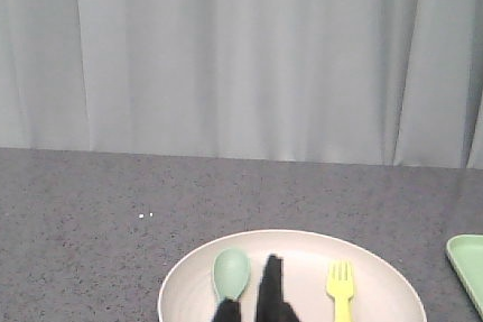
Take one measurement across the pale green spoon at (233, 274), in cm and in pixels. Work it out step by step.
Actual span ≈ 3.4 cm
Endpoints: (212, 274), (249, 274)
Span in pixels = 249 - 212 = 37 px
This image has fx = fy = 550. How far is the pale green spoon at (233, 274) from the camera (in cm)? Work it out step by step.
Distance = focal length · actual span / span in pixels = 550 · 3.4 / 37 = 50.5 cm
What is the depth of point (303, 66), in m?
0.736
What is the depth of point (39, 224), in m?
0.607
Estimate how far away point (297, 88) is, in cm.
75.1
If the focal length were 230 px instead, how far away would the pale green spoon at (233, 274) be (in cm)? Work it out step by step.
Distance = focal length · actual span / span in pixels = 230 · 3.4 / 37 = 21.1 cm
